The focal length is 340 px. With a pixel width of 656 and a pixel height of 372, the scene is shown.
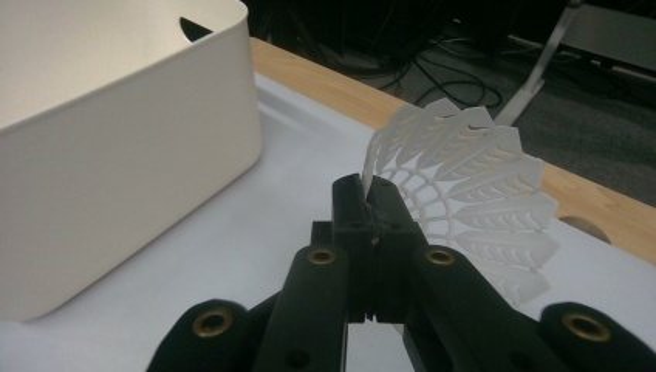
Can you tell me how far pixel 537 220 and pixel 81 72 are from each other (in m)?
0.394

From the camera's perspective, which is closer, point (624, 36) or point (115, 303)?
point (115, 303)

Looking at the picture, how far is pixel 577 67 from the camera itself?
161.3 cm

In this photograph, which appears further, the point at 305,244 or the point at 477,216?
the point at 305,244

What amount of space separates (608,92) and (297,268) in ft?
6.398

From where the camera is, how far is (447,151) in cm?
15.2

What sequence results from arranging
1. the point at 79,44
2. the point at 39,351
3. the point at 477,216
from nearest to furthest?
the point at 477,216
the point at 39,351
the point at 79,44

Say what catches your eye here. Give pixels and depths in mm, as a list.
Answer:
- bin (116, 146): 205 mm

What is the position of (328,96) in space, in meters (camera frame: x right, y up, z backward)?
(0.002, 0.120, -0.459)

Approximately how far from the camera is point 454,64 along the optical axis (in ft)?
5.416

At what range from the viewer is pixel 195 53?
214 millimetres

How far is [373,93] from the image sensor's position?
18.31 inches

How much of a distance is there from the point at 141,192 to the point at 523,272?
24.0cm

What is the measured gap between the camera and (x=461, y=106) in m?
1.443

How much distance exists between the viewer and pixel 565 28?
4.082ft

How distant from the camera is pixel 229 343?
0.054m

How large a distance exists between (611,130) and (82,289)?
5.708ft

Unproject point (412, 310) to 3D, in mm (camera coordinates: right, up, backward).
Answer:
(19, -28, -75)
